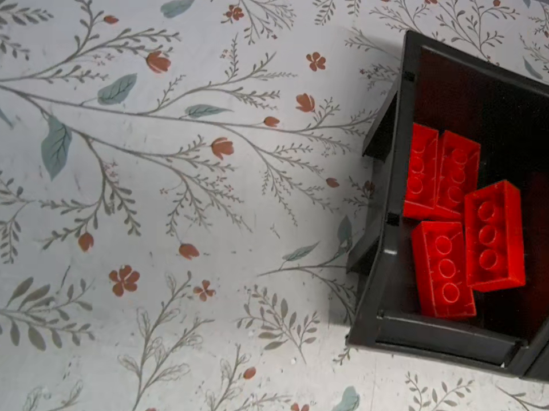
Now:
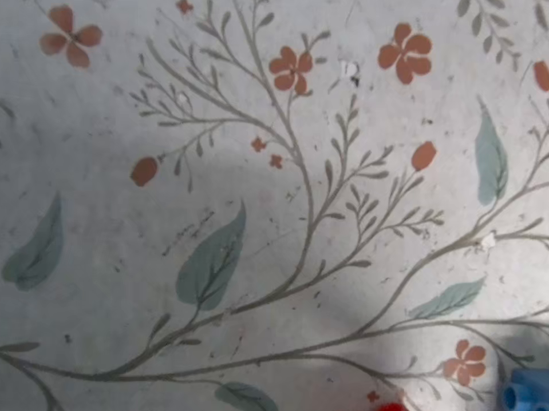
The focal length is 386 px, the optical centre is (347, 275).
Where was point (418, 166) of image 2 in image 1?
out of view
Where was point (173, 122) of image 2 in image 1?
out of view
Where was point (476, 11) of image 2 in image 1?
out of view
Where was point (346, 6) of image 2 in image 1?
out of view
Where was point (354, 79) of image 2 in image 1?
out of view
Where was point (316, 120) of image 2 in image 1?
out of view
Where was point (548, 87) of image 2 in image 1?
out of view
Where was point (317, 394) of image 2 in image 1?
out of view
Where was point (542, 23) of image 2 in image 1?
out of view
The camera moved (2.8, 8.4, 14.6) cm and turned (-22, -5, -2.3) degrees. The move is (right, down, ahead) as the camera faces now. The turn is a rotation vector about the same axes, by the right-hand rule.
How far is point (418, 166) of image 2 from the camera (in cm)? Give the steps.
In image 1: out of view, so can't triangulate
Depth ~ 12.3 cm
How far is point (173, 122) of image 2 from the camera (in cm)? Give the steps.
In image 1: out of view, so can't triangulate
Depth ~ 10.8 cm
